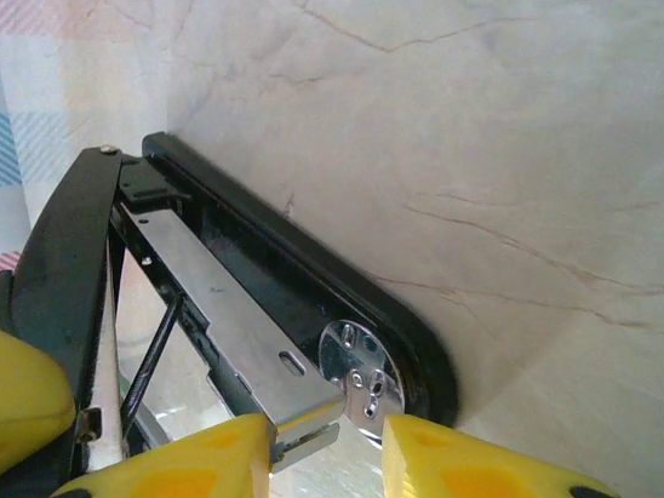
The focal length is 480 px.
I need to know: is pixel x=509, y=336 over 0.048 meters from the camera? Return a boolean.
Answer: True
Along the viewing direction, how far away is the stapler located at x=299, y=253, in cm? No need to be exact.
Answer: 12 centimeters
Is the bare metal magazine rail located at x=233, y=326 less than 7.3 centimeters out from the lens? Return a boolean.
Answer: False
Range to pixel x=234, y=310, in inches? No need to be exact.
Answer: 5 inches
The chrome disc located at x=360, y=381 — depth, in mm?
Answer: 110 millimeters
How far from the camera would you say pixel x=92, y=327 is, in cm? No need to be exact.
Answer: 10 centimeters
